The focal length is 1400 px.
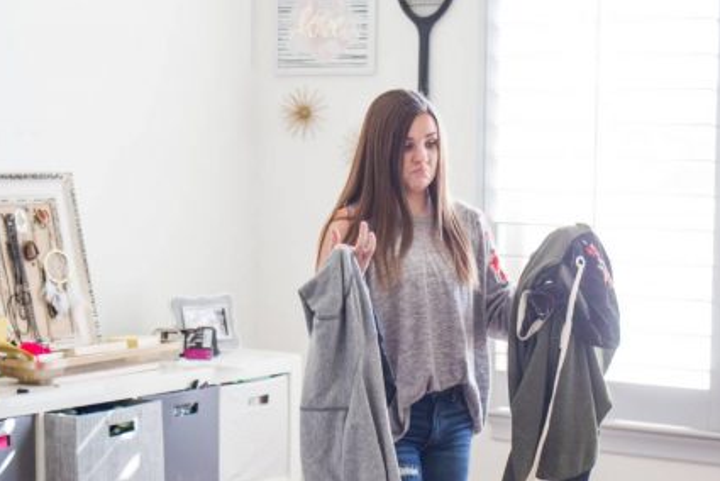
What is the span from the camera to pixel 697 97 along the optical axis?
4203 millimetres

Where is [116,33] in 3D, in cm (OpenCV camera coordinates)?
(-77, -65, 451)

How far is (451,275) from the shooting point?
10.4ft

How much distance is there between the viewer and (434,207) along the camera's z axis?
3202 mm

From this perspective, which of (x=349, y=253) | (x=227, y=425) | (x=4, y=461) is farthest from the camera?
(x=227, y=425)

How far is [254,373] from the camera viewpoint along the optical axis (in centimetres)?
427

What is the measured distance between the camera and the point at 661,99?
13.9ft

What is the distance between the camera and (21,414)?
141 inches

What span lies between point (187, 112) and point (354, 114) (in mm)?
566

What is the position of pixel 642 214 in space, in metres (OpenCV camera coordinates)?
(0.86, -0.08, 4.27)

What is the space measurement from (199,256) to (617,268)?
1440 mm

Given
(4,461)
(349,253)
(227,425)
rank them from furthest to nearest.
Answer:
1. (227,425)
2. (4,461)
3. (349,253)

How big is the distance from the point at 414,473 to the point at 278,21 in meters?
2.38

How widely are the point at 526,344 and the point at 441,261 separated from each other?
0.96 ft

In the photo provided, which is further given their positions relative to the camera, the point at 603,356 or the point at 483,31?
the point at 483,31

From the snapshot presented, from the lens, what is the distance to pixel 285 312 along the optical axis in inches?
197

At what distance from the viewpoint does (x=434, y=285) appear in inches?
124

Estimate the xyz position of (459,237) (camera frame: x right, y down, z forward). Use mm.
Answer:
(230, -5, 3224)

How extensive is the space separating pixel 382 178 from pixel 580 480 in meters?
0.85

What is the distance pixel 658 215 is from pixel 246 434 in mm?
1418

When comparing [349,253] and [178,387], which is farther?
[178,387]

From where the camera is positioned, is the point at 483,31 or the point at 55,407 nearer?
the point at 55,407

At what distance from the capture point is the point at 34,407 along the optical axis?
361cm
